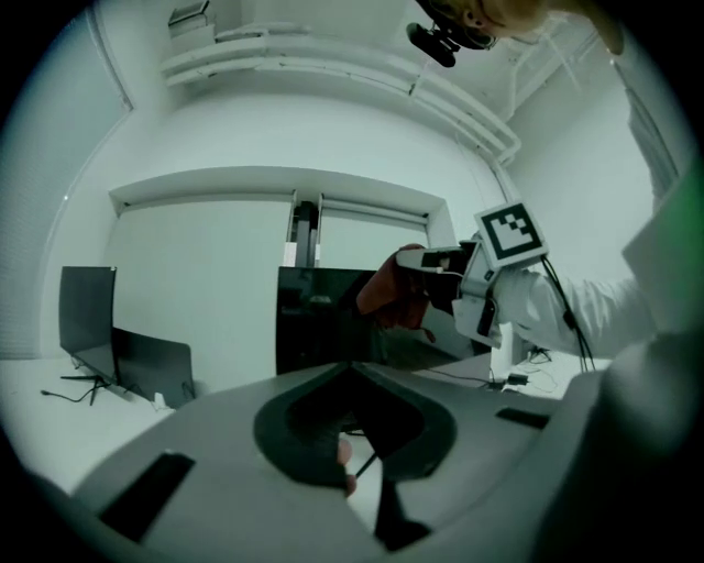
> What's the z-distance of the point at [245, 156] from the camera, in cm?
~60.5 cm.
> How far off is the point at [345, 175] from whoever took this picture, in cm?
~71.9 cm.
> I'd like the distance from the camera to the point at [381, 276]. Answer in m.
~0.257 m.
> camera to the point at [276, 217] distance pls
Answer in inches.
~29.5 in.
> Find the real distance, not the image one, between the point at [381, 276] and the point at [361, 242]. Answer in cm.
~66.3 cm.
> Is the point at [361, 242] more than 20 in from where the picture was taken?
Yes.
